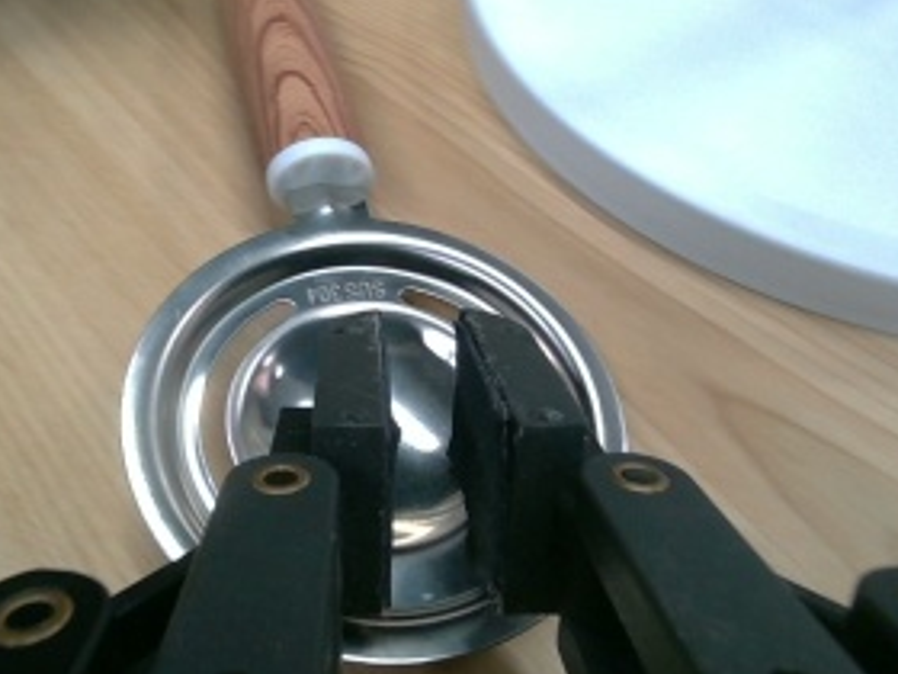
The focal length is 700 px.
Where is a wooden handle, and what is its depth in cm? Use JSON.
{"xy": [290, 81], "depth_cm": 13.4}
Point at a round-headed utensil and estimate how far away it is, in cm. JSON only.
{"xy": [222, 364], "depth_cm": 10.8}
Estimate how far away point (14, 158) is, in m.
0.156
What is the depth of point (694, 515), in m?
0.064
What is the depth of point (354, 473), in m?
0.074
